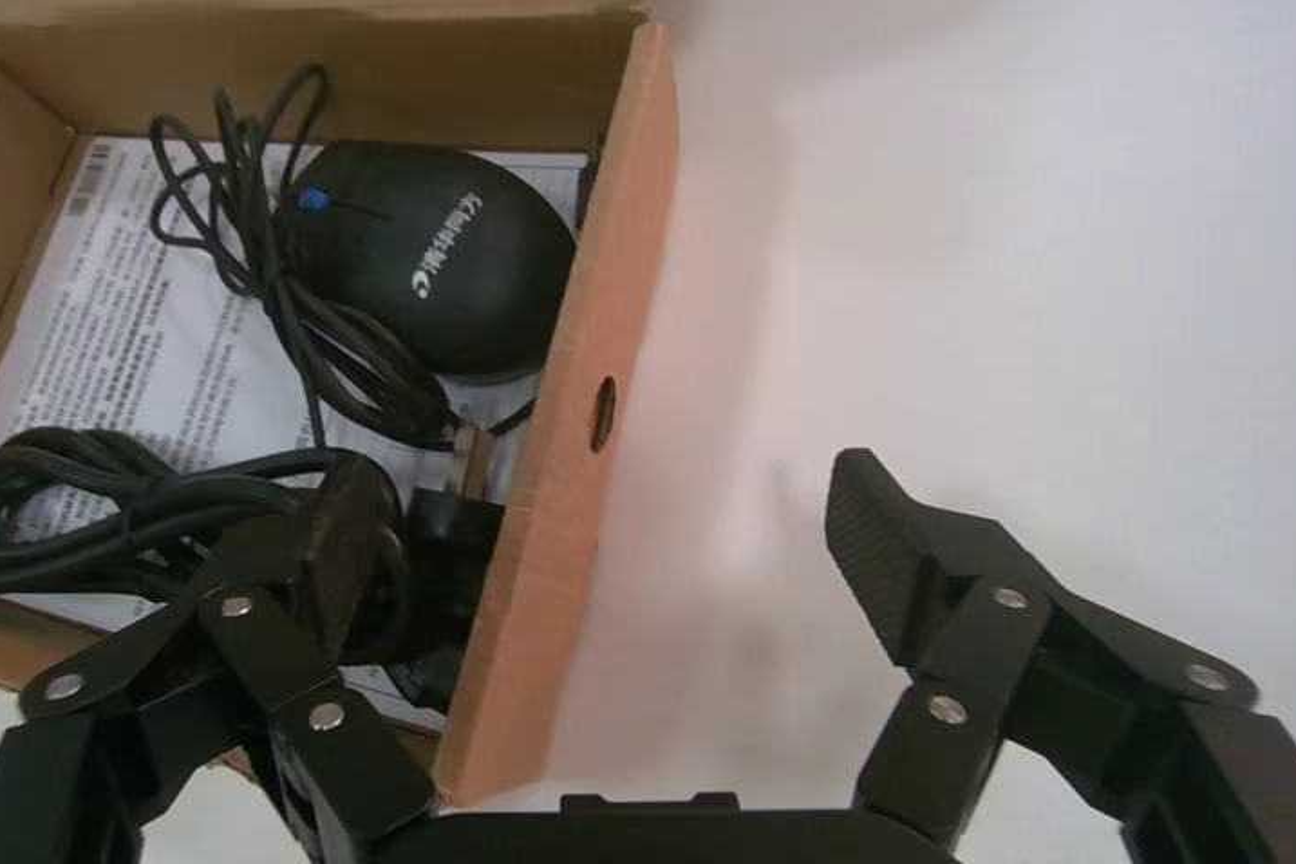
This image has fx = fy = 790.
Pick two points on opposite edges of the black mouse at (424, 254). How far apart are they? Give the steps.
Real size ≈ 5.5 cm
Opposite edges: (401, 339), (453, 149)
Size in pixels = sqrt((453 - 401)^2 + (339 - 149)^2) = 197 px
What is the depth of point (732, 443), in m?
0.202
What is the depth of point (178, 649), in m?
0.101
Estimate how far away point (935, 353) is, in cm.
19.4
